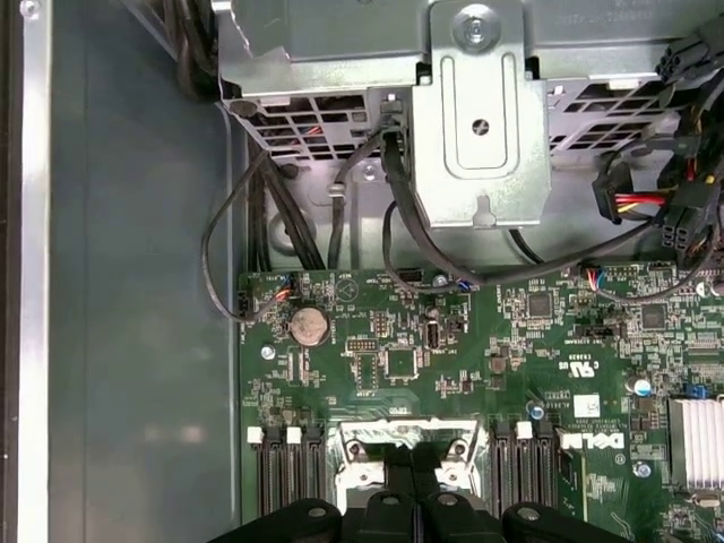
Query: Determine whether the spot at column 127, row 327 is positioned at a distance of less than 100 millimetres from the camera.
Options: No | Yes
Result: No
Query: Determine whether the spot at column 636, row 216 is positioned at a distance of less than 400 millimetres from the camera.
Options: Yes | No
Result: Yes
Query: Determine whether the spot at column 411, row 35 is positioned at a distance of less than 300 millimetres from the camera.
Options: Yes | No
Result: Yes
Query: Determine whether the spot at column 652, row 61 is positioned at a distance of less than 80 millimetres from the camera.
Options: No | Yes
Result: No
